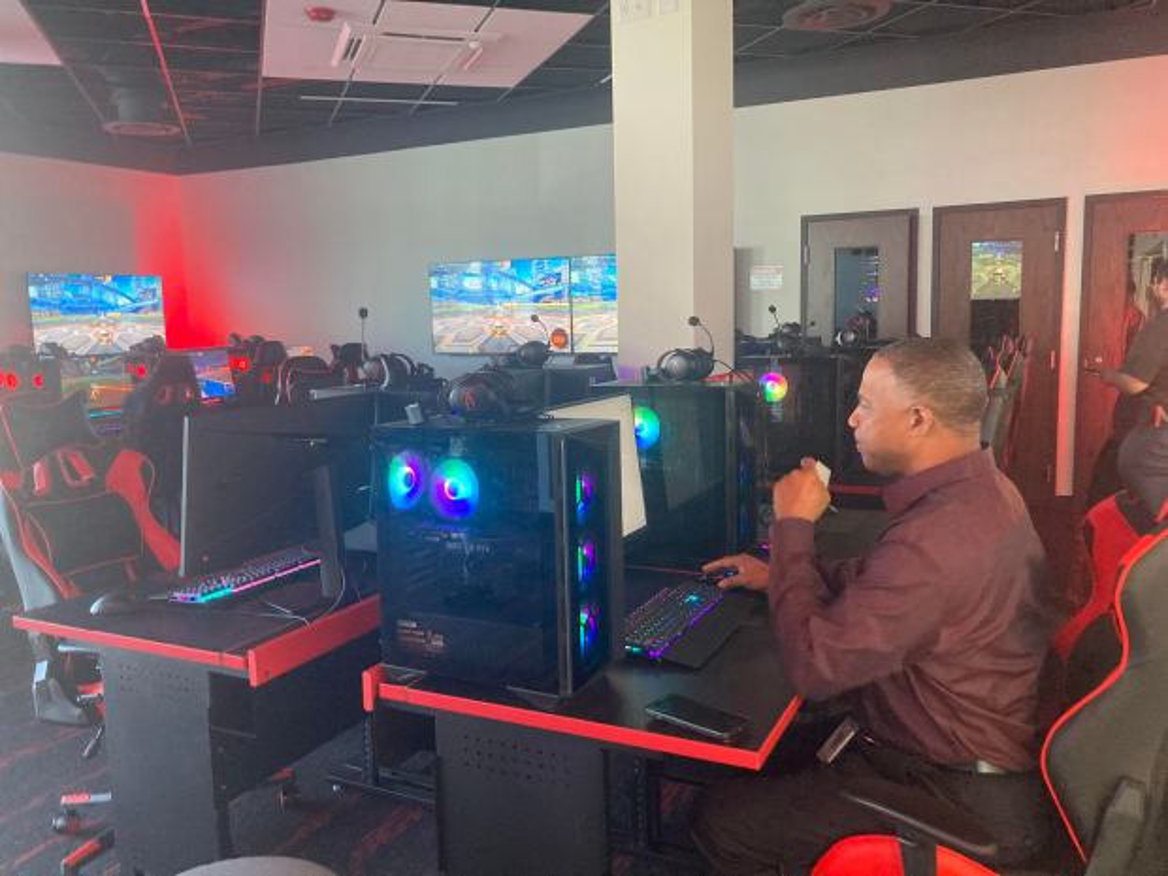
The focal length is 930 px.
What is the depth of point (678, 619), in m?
2.072
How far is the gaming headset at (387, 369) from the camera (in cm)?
281.8
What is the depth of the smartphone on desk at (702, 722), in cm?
158.5
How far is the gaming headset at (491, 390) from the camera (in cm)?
176.1
